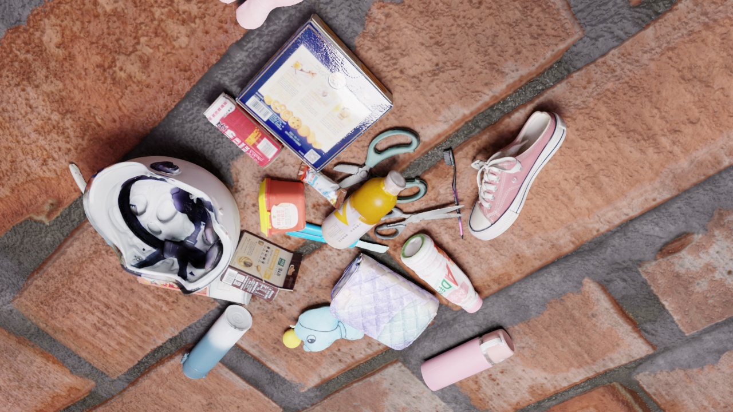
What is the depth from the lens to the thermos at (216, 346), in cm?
114.5
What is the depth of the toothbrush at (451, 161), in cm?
93.4
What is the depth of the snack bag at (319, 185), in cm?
91.1
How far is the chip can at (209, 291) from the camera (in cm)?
104.1
